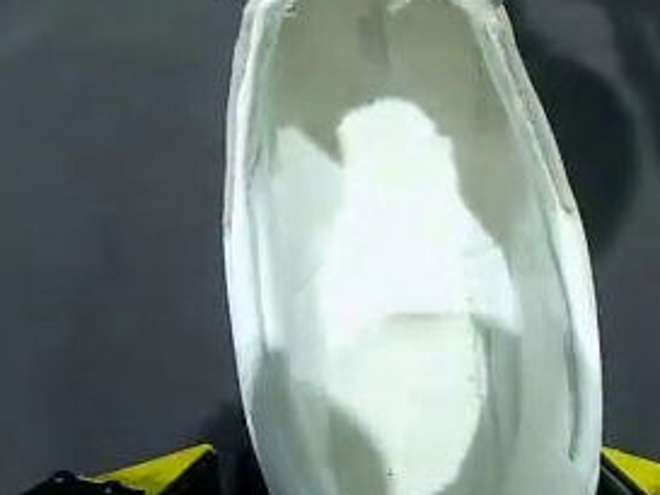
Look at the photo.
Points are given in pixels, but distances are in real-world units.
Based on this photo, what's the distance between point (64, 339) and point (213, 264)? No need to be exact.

8 centimetres

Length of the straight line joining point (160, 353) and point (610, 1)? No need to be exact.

29 centimetres

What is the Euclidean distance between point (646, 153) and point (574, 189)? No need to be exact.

5 centimetres

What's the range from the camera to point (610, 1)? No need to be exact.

24 centimetres

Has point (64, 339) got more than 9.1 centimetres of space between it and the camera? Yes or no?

yes

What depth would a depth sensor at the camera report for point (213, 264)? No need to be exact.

20 centimetres

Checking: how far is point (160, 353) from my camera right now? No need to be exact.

19 centimetres

